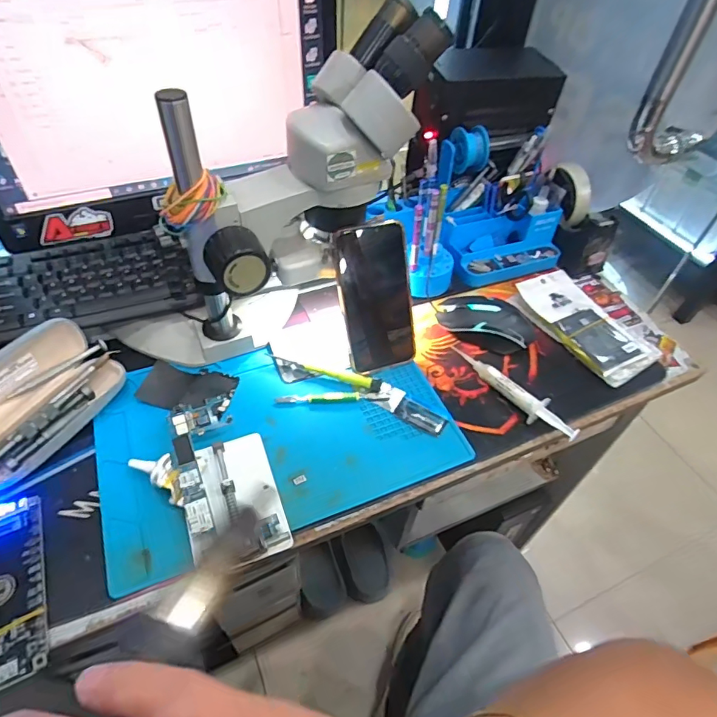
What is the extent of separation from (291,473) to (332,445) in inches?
1.91

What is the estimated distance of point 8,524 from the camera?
1.315 ft

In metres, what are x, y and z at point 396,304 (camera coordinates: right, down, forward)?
(0.041, -0.058, 0.522)

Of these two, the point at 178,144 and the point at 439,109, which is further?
the point at 439,109

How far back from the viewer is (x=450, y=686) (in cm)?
52.6

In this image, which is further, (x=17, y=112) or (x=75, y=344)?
(x=75, y=344)

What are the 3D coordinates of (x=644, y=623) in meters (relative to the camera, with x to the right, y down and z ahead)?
(0.685, 0.634, 1.147)

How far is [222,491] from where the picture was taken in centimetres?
43.1

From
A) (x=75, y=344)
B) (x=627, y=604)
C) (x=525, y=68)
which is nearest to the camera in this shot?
(x=75, y=344)

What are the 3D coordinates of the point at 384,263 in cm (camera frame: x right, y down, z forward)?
(2.8, -10.1, 50.9)

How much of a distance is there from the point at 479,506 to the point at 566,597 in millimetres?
580

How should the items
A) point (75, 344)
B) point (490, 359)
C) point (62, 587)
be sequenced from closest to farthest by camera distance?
point (62, 587), point (75, 344), point (490, 359)

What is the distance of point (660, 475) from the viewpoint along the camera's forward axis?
1.242 meters

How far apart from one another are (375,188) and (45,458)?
394 mm

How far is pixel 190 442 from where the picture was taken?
0.448 meters

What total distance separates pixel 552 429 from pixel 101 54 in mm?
553

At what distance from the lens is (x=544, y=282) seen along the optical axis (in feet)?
2.036

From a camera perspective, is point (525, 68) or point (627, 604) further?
point (627, 604)

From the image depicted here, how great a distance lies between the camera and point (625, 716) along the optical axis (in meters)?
0.247

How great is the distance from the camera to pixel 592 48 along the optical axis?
65.6 cm

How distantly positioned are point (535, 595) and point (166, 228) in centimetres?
58.7

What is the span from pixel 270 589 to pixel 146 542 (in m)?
0.384

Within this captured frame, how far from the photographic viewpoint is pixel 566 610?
1.142m
